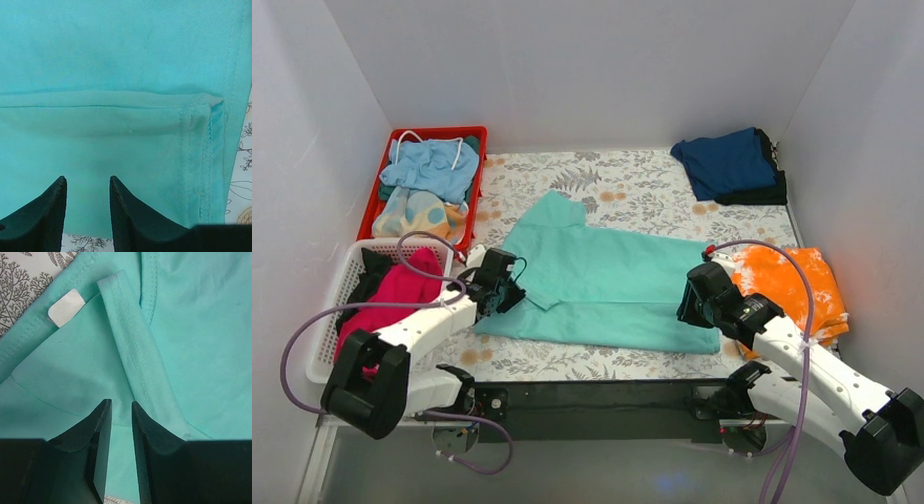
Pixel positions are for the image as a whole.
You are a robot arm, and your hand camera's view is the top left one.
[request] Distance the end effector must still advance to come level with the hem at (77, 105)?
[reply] 7.2 cm.
